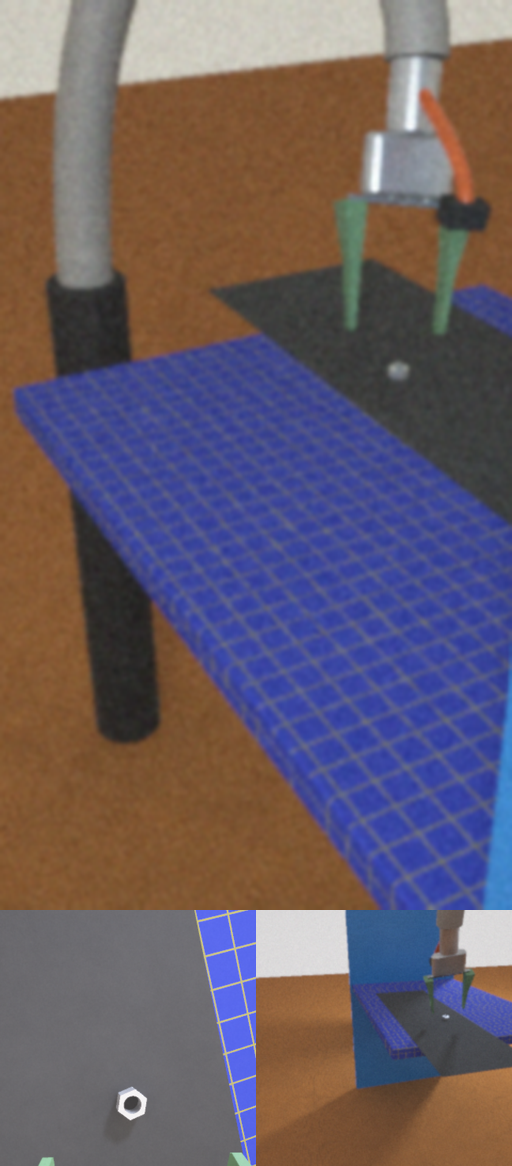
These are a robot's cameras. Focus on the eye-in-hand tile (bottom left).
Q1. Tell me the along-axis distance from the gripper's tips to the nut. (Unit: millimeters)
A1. 37 mm

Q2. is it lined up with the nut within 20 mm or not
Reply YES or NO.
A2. YES

